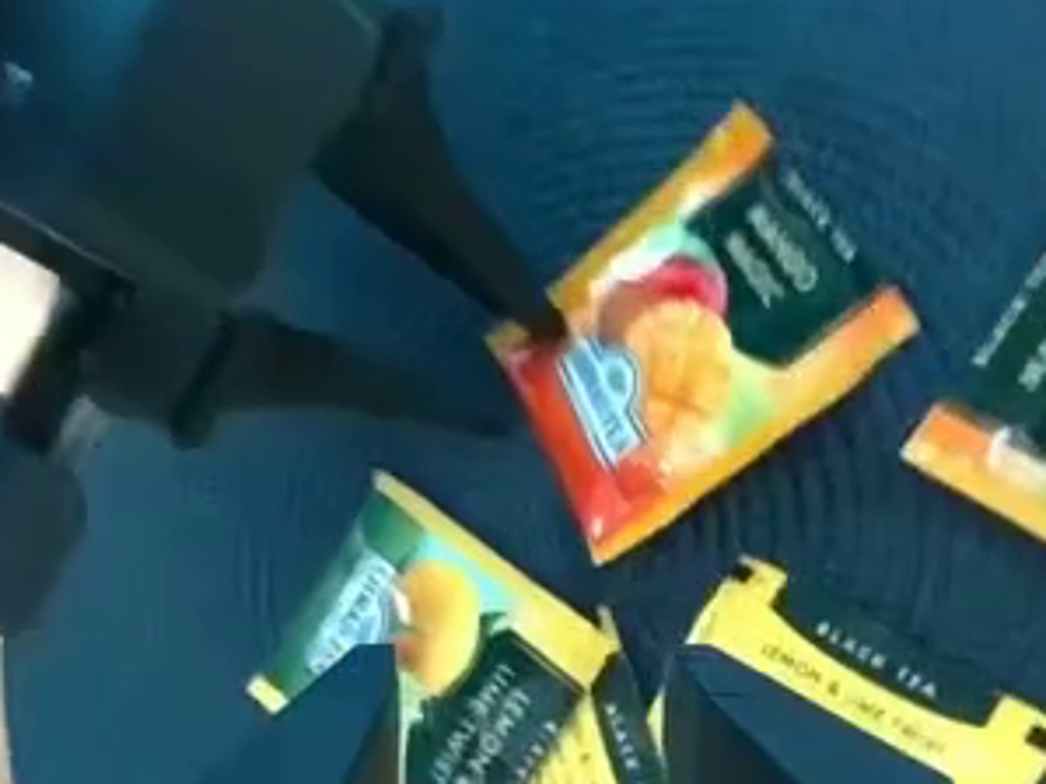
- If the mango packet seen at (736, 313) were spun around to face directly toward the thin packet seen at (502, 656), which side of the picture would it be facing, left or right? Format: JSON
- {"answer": "left"}
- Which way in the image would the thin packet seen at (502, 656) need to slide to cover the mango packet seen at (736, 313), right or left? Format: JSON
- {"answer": "right"}
